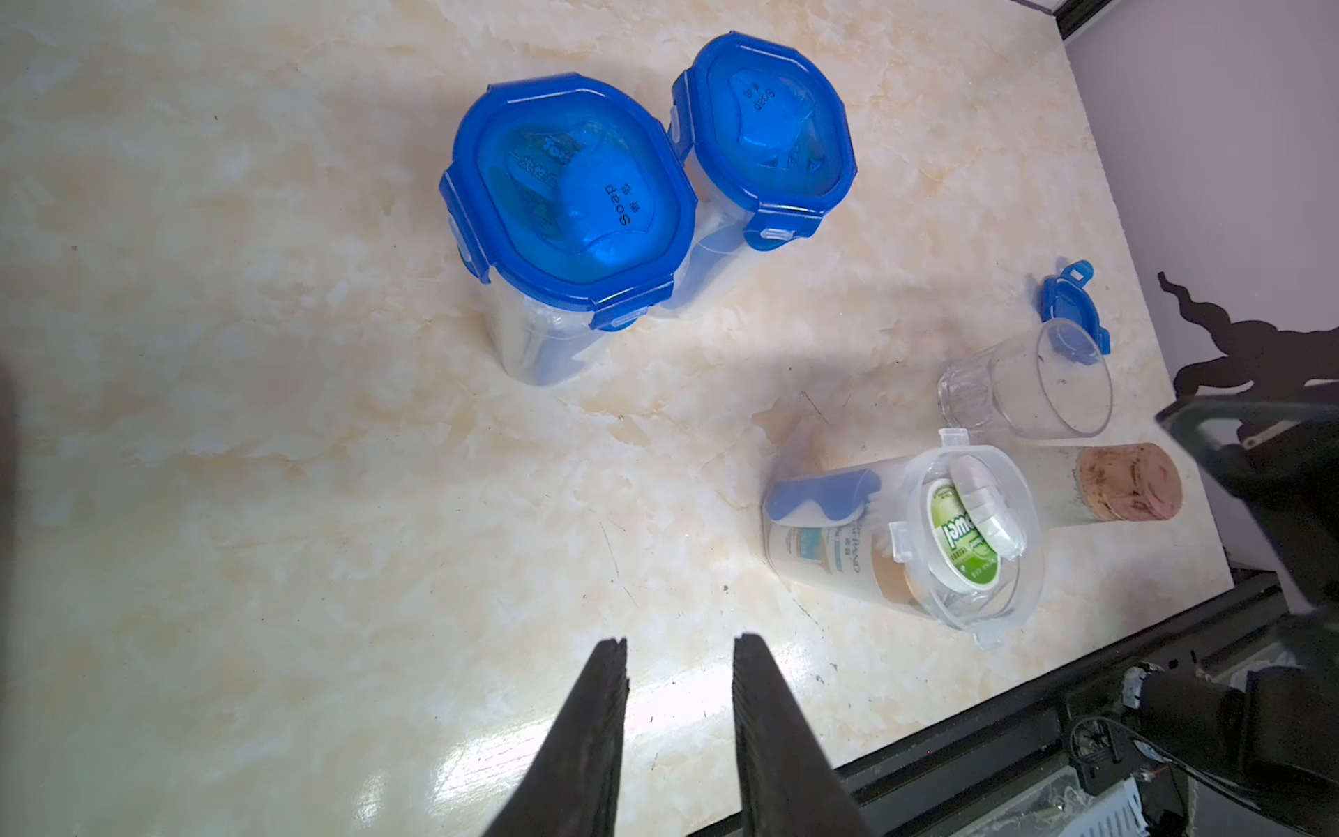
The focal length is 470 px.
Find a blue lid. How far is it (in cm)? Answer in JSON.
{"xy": [565, 187], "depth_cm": 16.1}
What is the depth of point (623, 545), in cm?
28.9
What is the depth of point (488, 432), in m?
0.272
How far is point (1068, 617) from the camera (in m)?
0.413
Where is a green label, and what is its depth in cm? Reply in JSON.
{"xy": [973, 559], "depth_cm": 20.0}
